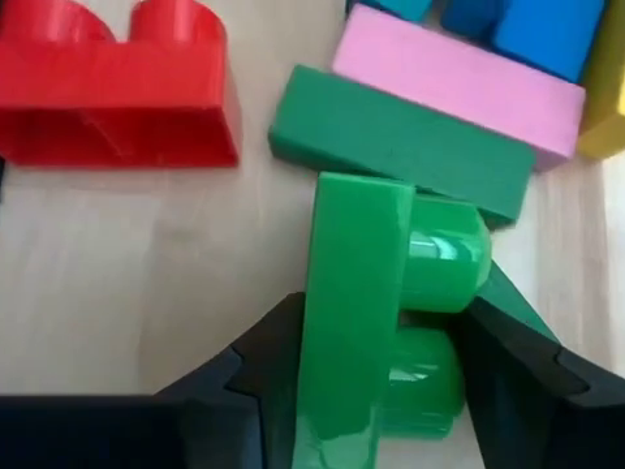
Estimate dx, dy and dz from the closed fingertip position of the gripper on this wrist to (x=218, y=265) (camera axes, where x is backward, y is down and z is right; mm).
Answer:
(-14, -10, -44)

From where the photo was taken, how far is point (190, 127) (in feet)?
0.378

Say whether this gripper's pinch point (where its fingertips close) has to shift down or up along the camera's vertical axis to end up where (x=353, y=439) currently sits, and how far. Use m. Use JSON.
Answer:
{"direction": "down", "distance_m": 0.022}

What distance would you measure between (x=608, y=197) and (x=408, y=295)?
0.090 m

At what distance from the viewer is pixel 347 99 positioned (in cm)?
11.4

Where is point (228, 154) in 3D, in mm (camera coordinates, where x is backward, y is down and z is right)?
(-122, -23, -24)

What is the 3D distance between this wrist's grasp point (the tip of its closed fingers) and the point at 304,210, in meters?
0.037

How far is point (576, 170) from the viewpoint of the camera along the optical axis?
13.0cm

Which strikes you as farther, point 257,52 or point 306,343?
point 257,52

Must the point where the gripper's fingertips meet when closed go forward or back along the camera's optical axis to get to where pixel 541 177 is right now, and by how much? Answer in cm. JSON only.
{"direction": "forward", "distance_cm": 2.1}

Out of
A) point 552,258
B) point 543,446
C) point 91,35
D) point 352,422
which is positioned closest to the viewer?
point 543,446

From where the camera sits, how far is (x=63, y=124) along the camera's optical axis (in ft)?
0.377

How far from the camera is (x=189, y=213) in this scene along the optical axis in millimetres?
124

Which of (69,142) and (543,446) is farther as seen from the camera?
(69,142)

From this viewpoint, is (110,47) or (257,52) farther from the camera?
(257,52)

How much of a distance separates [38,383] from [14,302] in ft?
0.075

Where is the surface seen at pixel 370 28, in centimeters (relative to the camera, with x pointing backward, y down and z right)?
(-11.8, -5.8, 1.6)

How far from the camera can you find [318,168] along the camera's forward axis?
0.122 m

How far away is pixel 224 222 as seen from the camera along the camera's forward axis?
0.124 m

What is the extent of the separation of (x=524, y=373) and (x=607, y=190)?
0.094 meters

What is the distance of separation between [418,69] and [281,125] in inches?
1.63

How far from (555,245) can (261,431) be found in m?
0.107

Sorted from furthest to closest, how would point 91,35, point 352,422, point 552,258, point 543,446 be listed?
point 552,258
point 91,35
point 352,422
point 543,446

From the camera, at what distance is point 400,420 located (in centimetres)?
9.0

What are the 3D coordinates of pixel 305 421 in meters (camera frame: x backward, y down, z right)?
(-0.084, 0.037, -0.001)

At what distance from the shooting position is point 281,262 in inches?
4.84

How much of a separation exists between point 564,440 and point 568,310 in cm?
7.8
